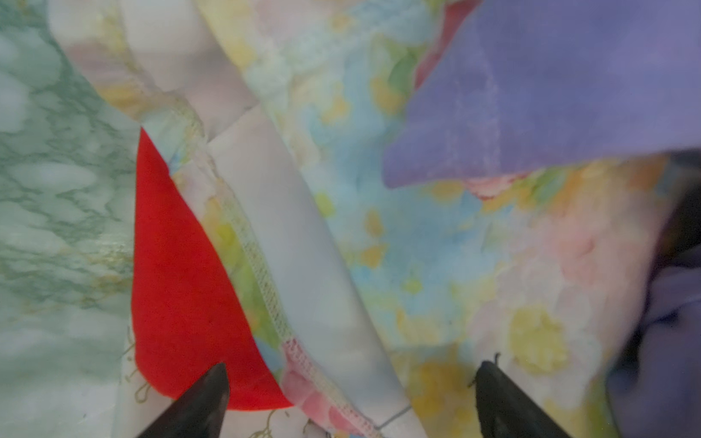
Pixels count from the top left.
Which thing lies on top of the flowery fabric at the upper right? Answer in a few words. A purple cloth
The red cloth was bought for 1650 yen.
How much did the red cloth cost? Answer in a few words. 1650 yen
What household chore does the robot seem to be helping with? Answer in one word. Laundry
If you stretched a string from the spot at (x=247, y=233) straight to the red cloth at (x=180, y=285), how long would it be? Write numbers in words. Three centimetres
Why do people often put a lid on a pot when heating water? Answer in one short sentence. A lid keeps heat in so the water boils faster.
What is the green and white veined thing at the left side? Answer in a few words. A marble-patterned surface
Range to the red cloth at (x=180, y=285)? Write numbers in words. Eleven centimetres
